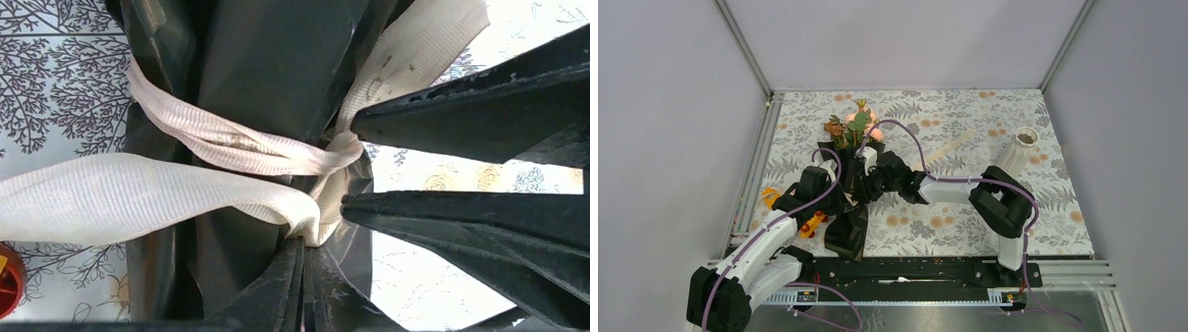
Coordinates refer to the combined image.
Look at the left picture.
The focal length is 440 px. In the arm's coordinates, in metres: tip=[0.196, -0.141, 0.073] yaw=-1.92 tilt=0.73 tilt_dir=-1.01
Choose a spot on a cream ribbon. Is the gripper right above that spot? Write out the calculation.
Cream ribbon: at (83, 198)
Going straight down, the gripper lands at: (241, 200)
Offset right in the picture ≈ -0.064 m
Offset up in the picture ≈ 0.031 m
Picture right, in the arm's axes = (cos(yaw), sin(yaw)) = (cos(-1.92), sin(-1.92)) = (-0.342, -0.940)
Picture up, in the arm's axes = (-sin(yaw), cos(yaw)) = (0.940, -0.342)
Move = offset right × picture right + offset up × picture up = -0.064 × (-0.342, -0.940) + 0.031 × (0.940, -0.342) = (0.051, 0.050) m
Goal = tip + move = (0.196, -0.141) + (0.051, 0.050) = (0.247, -0.091) m
Length of the move = √(0.051² + 0.050²) = 0.071 m
Lined up (within 0.02 m)? 0.071 ≥ 0.02, so no
